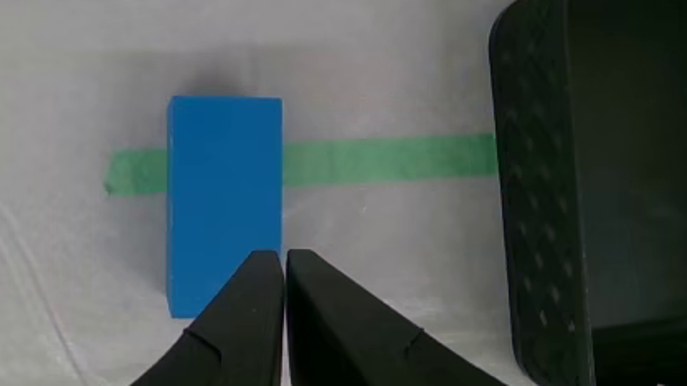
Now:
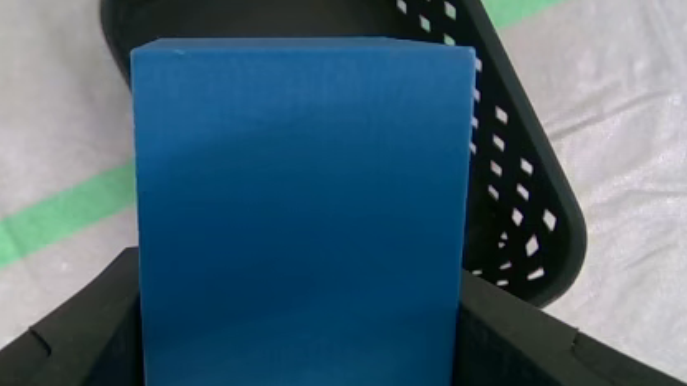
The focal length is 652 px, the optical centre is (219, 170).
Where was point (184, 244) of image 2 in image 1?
moved
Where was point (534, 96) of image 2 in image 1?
out of view
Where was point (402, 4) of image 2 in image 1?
out of view
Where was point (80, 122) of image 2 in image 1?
[430, 81]
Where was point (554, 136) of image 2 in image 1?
out of view
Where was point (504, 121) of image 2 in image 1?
out of view
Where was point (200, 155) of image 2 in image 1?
moved
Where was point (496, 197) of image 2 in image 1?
out of view
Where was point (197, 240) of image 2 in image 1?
moved
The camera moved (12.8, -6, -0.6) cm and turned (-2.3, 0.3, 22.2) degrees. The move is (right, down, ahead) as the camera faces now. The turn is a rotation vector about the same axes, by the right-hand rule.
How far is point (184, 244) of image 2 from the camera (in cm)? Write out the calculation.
Match in image 1: it moved, so can't triangulate
Depth: about 7.9 cm
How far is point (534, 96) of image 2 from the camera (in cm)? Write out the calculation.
Match in image 1: out of view, so can't triangulate
Depth: about 31.8 cm
